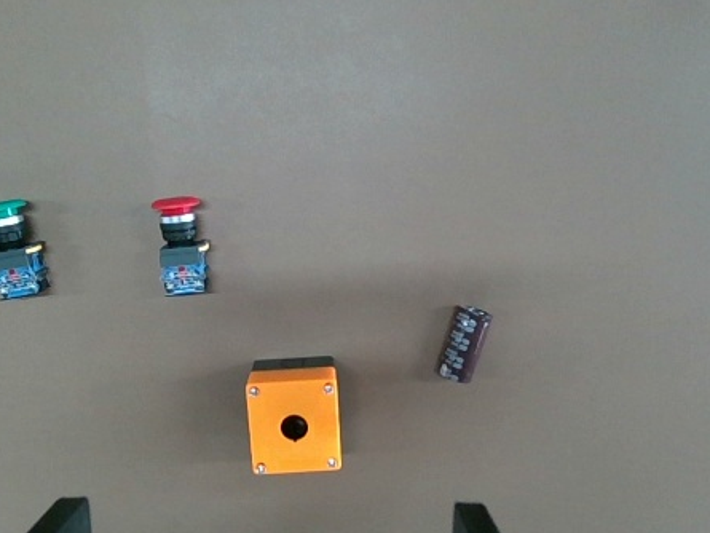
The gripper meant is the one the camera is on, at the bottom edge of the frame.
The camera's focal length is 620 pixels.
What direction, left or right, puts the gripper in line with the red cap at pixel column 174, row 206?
left
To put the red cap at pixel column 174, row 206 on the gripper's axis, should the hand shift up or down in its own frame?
up
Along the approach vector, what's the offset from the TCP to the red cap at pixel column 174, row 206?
0.339 m
